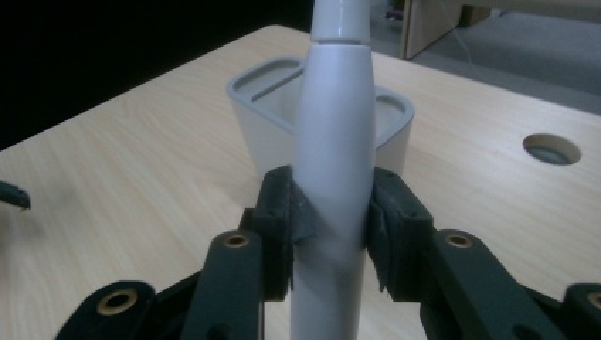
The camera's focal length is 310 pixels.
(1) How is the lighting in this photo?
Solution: Rather dim
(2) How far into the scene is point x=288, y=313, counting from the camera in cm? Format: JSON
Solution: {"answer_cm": 23.4}
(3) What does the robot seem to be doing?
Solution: Gripping and moving an object
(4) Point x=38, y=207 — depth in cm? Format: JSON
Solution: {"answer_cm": 34.7}
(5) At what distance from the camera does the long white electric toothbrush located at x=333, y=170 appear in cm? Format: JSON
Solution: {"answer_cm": 8.4}
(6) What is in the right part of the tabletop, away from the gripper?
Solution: A round hole
